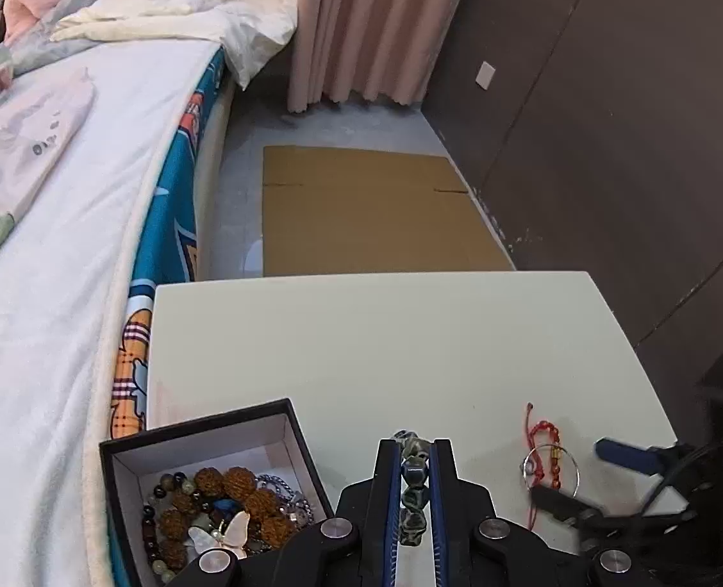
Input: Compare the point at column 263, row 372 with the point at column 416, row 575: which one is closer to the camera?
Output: Of the point at column 263, row 372 and the point at column 416, row 575, nearest the camera position is the point at column 416, row 575.
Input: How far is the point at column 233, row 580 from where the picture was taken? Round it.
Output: In this image, the depth of the point at column 233, row 580 is roughly 0.06 metres.
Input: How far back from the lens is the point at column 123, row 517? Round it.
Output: The point at column 123, row 517 lies at roughly 0.14 metres from the camera.
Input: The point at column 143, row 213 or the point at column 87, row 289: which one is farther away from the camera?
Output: Between the point at column 143, row 213 and the point at column 87, row 289, the one lying at greater depth is the point at column 143, row 213.
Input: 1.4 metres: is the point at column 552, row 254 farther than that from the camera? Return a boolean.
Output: False
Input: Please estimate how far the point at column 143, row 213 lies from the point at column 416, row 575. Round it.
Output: A string stretched from the point at column 143, row 213 to the point at column 416, row 575 would measure 0.38 metres.
